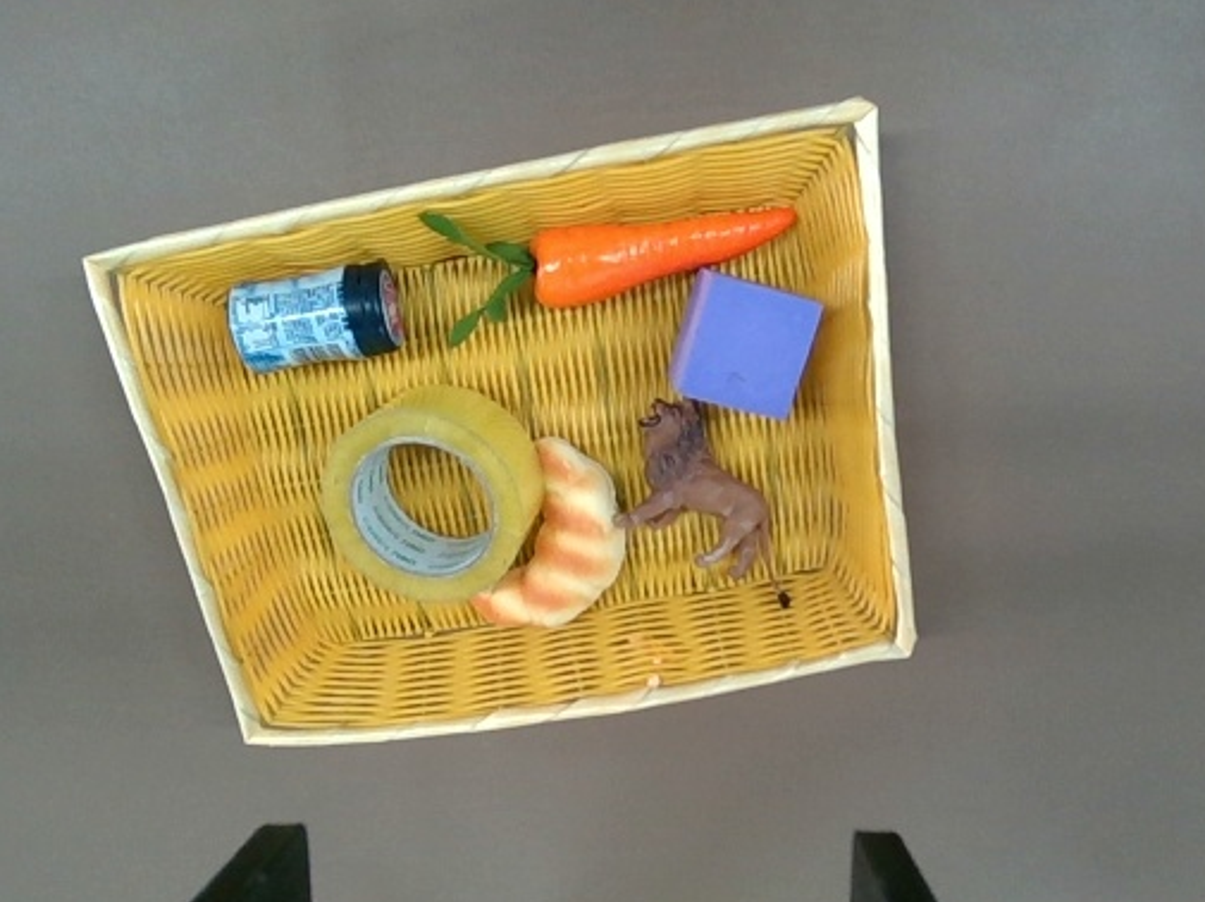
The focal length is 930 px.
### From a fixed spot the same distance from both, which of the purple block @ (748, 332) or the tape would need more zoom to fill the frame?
The purple block

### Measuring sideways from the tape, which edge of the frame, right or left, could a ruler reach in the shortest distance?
Left

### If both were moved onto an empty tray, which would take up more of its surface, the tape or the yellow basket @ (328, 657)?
The yellow basket

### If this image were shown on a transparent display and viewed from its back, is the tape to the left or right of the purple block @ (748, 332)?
Right

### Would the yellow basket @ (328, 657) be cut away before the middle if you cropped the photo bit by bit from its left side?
Yes

